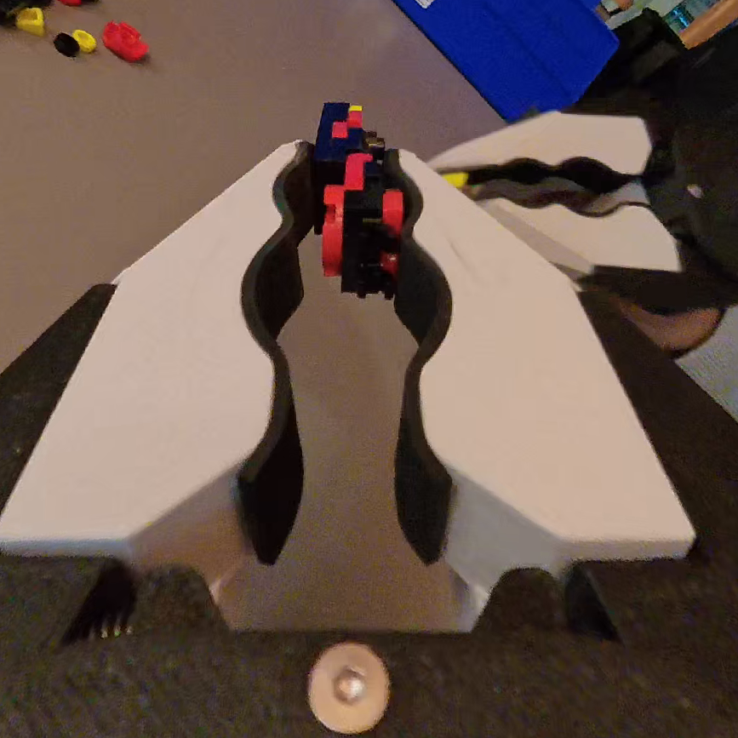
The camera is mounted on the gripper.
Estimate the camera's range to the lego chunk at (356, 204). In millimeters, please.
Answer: 121 mm
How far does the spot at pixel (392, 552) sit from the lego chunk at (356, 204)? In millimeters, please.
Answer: 122 mm
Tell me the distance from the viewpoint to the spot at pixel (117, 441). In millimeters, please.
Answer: 76 mm
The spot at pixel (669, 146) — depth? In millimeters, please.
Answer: 266 mm
